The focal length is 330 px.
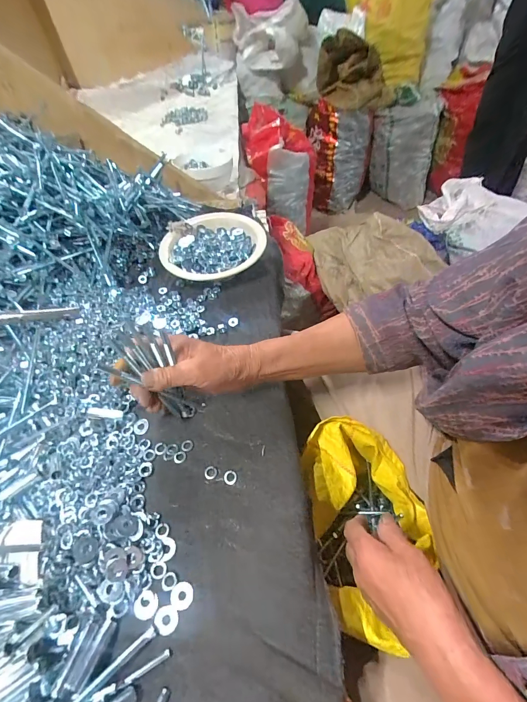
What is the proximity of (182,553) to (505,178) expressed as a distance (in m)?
1.60

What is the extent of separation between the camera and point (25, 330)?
0.47m

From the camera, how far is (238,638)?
0.861ft

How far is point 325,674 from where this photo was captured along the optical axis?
24.9 centimetres

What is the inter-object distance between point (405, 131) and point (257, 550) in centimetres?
171.9

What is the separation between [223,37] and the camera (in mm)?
1401

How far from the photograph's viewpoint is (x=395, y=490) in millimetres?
461

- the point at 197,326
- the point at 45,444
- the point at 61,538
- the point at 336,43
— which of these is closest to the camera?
the point at 61,538

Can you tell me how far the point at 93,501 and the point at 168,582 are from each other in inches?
4.09

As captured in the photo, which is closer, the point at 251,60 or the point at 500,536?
the point at 500,536

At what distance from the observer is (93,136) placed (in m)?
0.61

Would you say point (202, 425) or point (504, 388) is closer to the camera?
point (504, 388)

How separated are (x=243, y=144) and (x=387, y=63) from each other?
1.02m

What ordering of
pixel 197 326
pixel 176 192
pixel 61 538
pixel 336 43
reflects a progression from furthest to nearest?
pixel 336 43 > pixel 176 192 > pixel 197 326 > pixel 61 538

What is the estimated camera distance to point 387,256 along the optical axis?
29.19 inches

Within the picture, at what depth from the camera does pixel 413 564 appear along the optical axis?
0.29m

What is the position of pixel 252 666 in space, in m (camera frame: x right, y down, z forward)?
(-0.009, 0.238, 0.249)

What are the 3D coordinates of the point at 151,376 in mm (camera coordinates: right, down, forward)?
(-113, 26, 331)

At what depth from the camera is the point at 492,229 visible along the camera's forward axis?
0.82 metres

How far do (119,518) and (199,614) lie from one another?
109mm

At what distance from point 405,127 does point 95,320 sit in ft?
5.21

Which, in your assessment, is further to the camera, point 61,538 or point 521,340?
point 61,538

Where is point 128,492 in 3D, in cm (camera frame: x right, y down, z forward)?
(-13.7, 14.4, 33.5)
